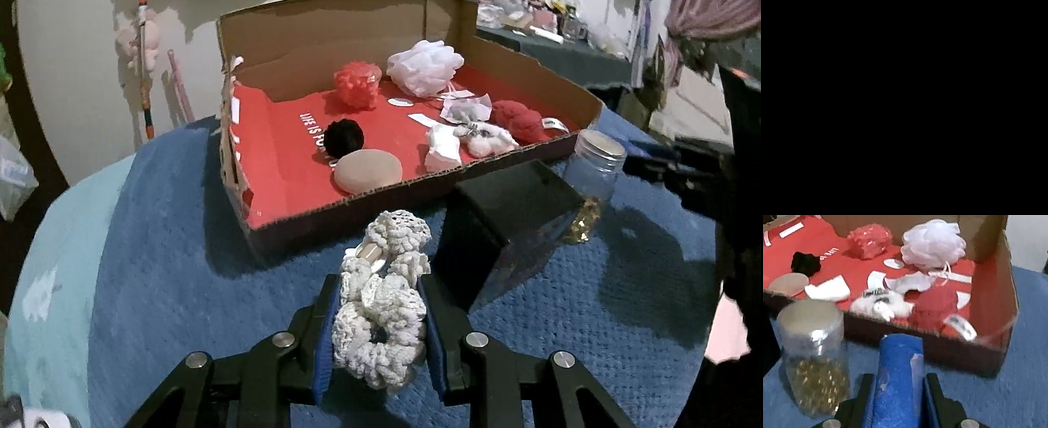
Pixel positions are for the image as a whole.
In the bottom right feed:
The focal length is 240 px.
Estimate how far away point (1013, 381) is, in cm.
19.3
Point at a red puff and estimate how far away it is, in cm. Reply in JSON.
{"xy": [868, 241], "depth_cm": 34.3}
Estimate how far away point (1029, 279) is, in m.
0.368
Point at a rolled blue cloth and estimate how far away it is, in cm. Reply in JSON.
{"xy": [896, 393], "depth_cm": 10.5}
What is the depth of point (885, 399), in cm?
10.3
